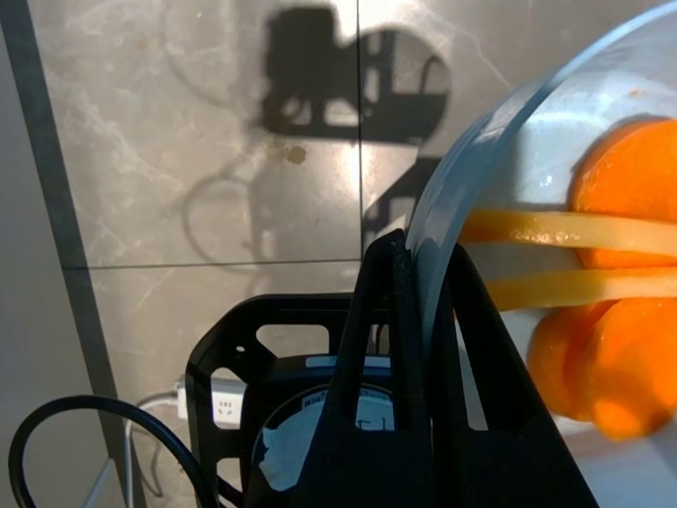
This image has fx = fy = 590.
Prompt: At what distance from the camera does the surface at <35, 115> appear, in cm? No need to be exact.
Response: 72 cm

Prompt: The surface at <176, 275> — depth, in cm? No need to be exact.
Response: 81 cm

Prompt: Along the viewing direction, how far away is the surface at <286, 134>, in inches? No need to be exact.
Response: 29 in

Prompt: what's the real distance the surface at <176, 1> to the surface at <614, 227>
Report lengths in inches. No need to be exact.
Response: 25 in

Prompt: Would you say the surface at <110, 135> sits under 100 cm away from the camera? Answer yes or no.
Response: yes

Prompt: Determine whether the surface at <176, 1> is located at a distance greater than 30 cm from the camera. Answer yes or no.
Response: yes

